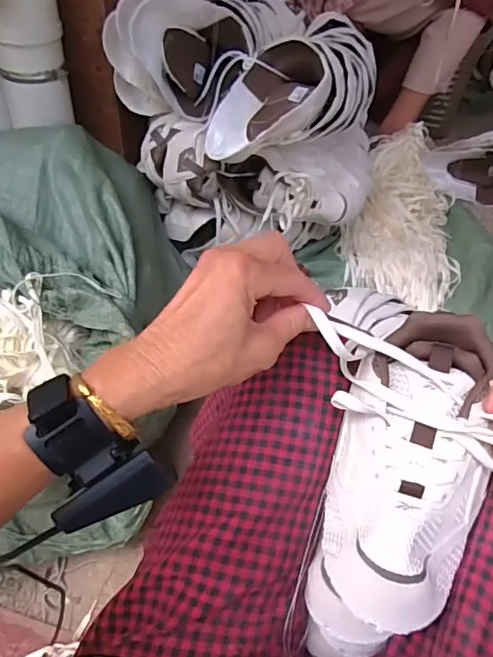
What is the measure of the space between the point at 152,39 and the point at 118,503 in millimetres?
643

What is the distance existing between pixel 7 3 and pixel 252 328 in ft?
2.408

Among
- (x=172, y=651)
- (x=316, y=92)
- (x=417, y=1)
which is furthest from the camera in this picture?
(x=417, y=1)

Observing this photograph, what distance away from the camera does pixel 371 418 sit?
1.121 ft

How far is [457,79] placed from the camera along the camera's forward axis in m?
1.300

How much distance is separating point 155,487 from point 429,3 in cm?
126.3

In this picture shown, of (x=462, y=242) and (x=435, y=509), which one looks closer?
(x=435, y=509)

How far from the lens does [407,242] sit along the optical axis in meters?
1.003

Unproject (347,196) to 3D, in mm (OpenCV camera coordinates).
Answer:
(178, -233, 869)

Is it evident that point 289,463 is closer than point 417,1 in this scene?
Yes

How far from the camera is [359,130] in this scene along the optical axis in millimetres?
1005

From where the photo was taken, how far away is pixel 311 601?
360 millimetres

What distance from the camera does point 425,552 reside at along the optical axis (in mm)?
323

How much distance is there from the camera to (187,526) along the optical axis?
0.354 meters

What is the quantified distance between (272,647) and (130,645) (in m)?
0.095

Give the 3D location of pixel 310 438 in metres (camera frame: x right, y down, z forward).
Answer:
(0.047, 0.081, 0.365)

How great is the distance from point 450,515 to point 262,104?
67.9 centimetres

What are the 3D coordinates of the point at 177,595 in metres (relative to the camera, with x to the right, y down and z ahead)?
(-0.046, 0.181, 0.334)

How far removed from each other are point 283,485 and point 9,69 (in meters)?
0.823

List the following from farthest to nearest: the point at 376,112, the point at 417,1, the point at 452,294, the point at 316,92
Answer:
1. the point at 376,112
2. the point at 417,1
3. the point at 452,294
4. the point at 316,92

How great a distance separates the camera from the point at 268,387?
1.259ft

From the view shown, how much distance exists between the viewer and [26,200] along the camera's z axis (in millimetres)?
792

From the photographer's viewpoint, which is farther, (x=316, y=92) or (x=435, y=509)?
(x=316, y=92)
